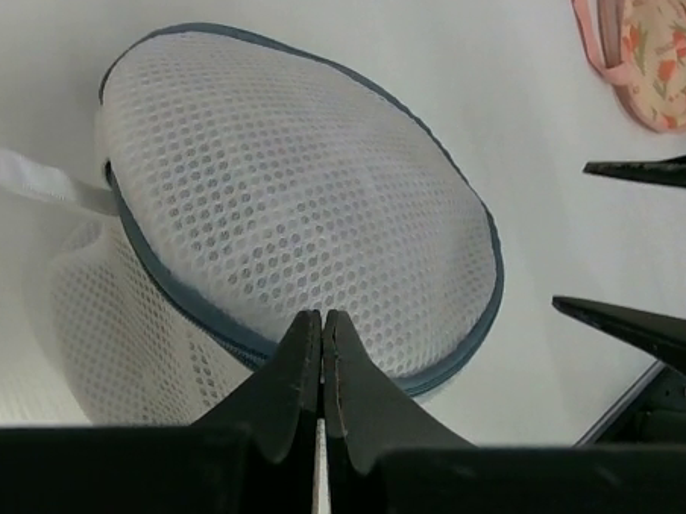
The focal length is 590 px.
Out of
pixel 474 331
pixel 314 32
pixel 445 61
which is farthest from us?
pixel 445 61

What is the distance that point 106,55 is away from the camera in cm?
30.0

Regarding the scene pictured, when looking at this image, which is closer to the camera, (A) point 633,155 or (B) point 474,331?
(B) point 474,331

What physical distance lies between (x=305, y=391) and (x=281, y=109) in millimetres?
141

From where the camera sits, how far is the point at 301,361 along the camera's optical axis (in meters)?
0.107

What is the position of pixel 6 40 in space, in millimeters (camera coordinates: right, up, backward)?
(-160, 103, -272)

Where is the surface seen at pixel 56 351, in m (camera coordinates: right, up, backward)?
(-0.139, -0.046, -0.282)

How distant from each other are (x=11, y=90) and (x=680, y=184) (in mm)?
289

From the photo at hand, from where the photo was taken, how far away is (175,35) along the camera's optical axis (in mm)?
223

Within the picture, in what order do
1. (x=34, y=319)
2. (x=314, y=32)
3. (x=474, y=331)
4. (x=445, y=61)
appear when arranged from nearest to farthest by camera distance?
(x=474, y=331) → (x=34, y=319) → (x=314, y=32) → (x=445, y=61)

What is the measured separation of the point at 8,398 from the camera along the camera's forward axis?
0.884 ft

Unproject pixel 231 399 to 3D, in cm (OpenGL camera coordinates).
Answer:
(-1.7, -2.2, -9.0)

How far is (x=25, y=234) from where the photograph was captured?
0.275 metres

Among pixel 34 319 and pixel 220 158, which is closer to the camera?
pixel 220 158

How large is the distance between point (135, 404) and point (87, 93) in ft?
0.515

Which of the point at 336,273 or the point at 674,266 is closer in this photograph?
the point at 336,273

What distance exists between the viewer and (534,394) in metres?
0.496

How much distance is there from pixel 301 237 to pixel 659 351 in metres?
0.142

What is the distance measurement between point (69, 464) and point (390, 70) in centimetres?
40.9

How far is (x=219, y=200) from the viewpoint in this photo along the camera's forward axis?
0.588 feet

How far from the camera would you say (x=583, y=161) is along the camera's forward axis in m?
0.547

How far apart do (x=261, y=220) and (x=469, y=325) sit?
3.27 inches

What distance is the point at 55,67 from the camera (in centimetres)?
28.4
